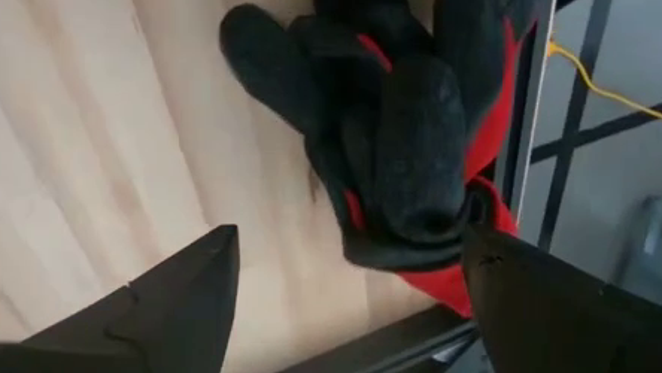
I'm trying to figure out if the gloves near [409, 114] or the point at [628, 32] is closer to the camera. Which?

The gloves near [409, 114] is closer to the camera.

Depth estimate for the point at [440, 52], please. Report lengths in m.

The camera is 0.147 m from the point at [440, 52].

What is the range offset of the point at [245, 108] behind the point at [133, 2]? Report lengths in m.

Depth difference is 0.037 m.

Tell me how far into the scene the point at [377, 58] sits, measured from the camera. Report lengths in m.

0.148 m or so.

